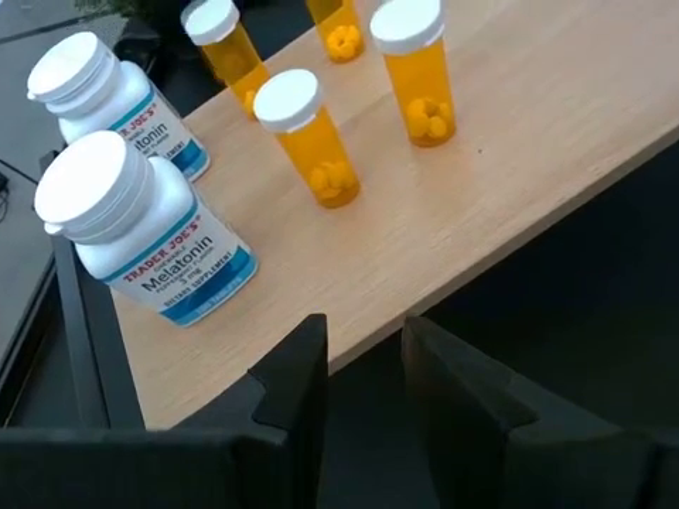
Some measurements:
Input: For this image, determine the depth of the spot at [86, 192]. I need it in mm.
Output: 144 mm
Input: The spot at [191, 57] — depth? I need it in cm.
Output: 58.1 cm
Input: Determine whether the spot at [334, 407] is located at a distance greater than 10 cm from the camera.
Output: yes
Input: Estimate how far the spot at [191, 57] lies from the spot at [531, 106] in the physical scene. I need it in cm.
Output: 50.1 cm
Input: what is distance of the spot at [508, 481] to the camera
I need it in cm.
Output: 5.8 cm
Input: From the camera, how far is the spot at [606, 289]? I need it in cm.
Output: 30.3 cm
